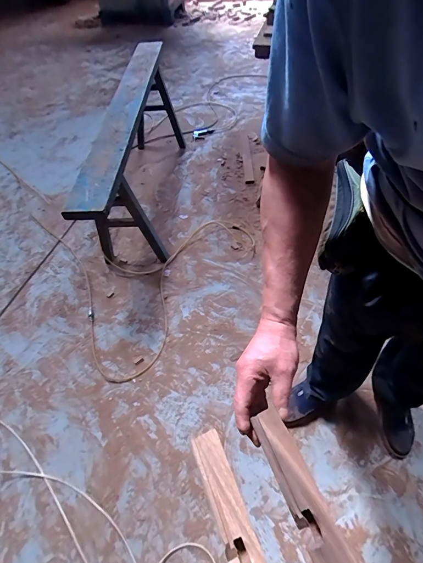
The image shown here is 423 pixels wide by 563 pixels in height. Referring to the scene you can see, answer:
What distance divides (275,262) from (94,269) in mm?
1208

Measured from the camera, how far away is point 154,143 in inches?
76.32

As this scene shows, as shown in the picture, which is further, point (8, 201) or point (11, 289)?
point (8, 201)

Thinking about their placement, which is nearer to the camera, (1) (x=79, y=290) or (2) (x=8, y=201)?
(1) (x=79, y=290)

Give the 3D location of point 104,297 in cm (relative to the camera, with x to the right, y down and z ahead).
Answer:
(-47.0, 7.1, 133.8)

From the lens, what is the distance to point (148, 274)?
1.410 metres

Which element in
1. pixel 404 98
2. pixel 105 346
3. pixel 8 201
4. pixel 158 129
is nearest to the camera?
pixel 404 98

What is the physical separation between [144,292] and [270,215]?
3.386 ft

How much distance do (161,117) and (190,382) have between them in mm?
1769

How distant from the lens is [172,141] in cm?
196.5

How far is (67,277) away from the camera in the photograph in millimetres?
1401

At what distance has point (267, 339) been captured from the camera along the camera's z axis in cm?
38.5

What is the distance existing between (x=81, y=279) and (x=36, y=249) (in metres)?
0.309

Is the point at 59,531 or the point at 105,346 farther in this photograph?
the point at 105,346

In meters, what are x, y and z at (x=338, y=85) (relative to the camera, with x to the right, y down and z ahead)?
(0.105, -0.161, 0.251)

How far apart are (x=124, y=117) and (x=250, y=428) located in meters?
1.278

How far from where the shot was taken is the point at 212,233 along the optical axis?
1.509m

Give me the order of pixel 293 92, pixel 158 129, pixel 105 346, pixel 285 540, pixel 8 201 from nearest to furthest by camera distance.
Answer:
1. pixel 293 92
2. pixel 285 540
3. pixel 105 346
4. pixel 8 201
5. pixel 158 129

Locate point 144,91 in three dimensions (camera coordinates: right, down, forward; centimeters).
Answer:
(-29.9, -85.3, 136.9)

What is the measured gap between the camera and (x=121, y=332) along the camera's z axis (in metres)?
1.243

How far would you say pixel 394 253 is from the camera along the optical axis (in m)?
0.428

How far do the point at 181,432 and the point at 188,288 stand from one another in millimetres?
584

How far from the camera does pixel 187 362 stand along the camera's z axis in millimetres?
1162
